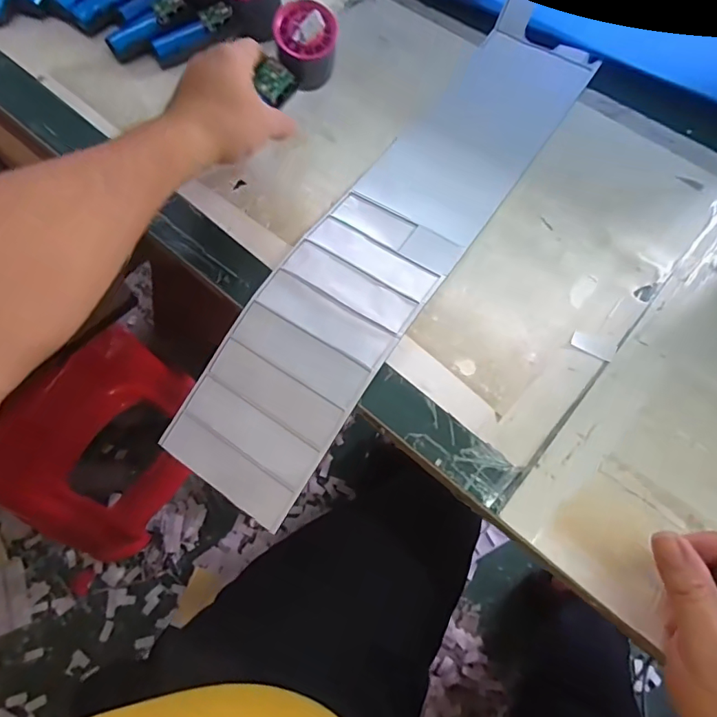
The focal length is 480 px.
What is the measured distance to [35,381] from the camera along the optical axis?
1.957 feet

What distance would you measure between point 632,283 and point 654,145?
0.573ft

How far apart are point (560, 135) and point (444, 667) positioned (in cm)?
91.1

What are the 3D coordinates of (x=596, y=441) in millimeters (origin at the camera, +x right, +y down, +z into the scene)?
(181, 63, 368)

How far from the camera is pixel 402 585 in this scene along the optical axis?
0.581 m

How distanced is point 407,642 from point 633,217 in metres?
0.512

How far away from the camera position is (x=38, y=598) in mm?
962

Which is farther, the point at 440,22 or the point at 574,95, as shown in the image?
the point at 440,22

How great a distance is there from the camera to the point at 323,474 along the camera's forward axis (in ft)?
3.484

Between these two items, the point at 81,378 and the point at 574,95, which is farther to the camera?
the point at 81,378

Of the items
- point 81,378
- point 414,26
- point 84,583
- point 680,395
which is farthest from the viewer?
point 84,583

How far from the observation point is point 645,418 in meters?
0.376

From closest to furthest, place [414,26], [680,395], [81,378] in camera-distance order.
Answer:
[680,395]
[414,26]
[81,378]

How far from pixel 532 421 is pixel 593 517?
7.8cm

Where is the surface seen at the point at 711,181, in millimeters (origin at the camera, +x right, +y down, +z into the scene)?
(348, -175, 477)

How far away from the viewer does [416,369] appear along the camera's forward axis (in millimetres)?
391

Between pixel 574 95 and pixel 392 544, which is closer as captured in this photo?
pixel 574 95

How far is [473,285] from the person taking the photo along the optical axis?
425 millimetres

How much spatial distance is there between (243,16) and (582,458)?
21.95 inches

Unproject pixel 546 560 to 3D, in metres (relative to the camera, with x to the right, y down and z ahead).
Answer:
(0.130, 0.140, 0.335)

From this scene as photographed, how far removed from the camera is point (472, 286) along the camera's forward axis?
0.425 meters

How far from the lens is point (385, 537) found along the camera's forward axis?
0.598 meters

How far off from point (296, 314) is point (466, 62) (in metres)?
0.372
